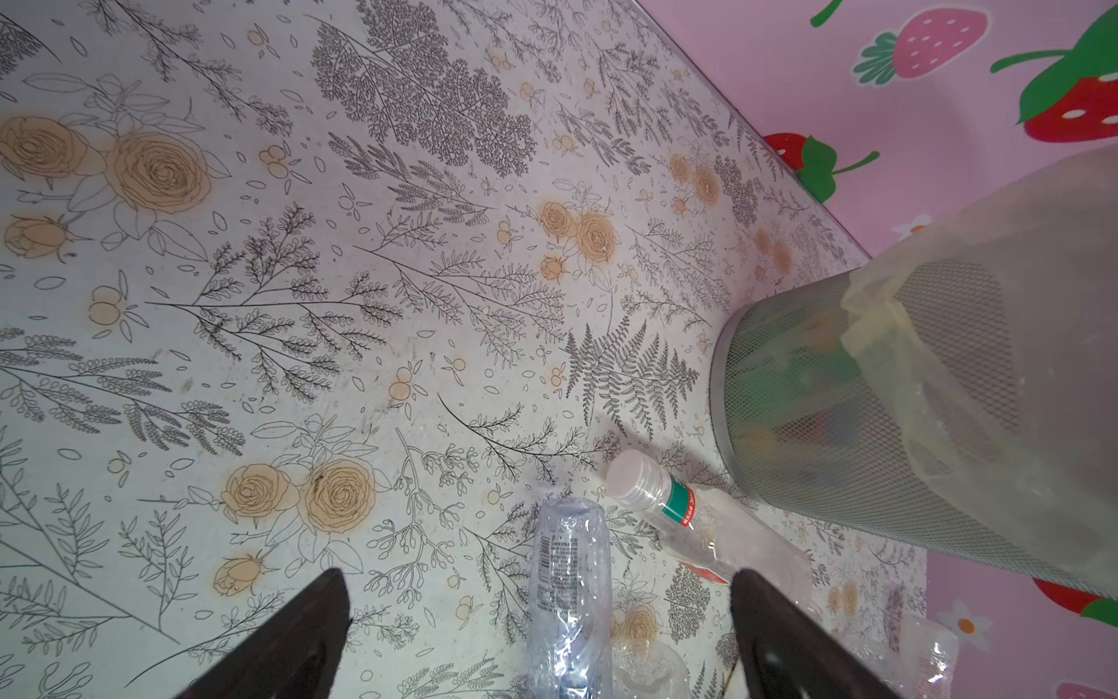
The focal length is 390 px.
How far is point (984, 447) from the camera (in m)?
0.201
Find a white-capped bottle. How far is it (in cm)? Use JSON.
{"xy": [712, 532], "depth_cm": 30.1}
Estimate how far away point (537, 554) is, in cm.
25.6
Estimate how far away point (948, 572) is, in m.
0.620
